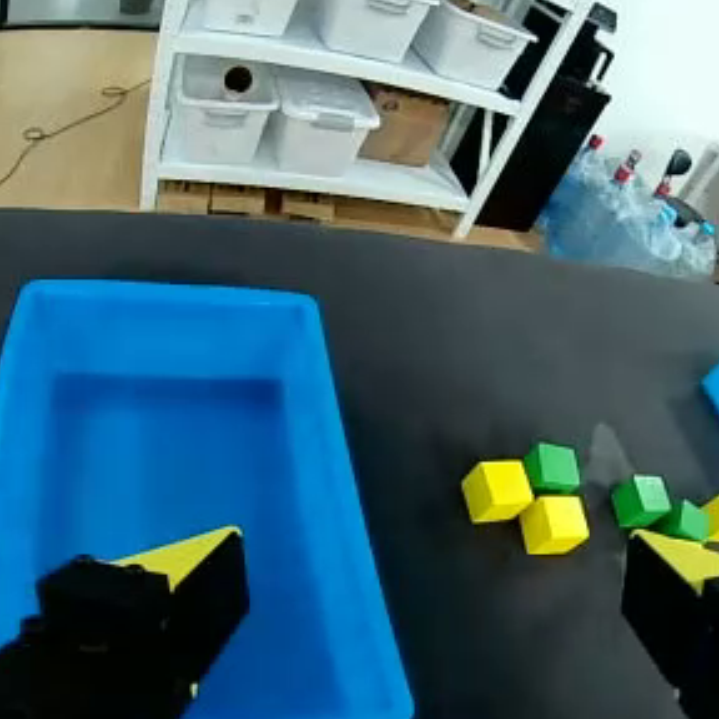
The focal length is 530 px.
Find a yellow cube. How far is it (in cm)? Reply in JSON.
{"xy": [495, 490], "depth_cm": 31.2}
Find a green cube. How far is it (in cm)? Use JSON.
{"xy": [640, 498], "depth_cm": 35.1}
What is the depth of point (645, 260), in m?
1.726
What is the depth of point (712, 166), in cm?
250.2
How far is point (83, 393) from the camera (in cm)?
26.4
